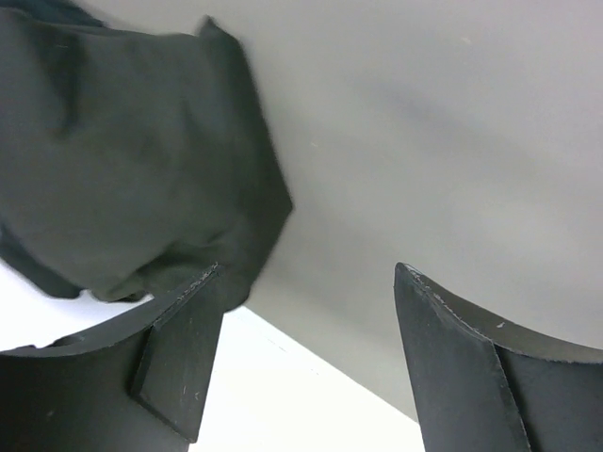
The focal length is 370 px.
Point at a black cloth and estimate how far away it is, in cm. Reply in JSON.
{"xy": [132, 159], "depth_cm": 20.1}
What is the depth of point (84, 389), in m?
0.058
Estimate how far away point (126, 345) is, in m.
0.072
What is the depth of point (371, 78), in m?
0.214
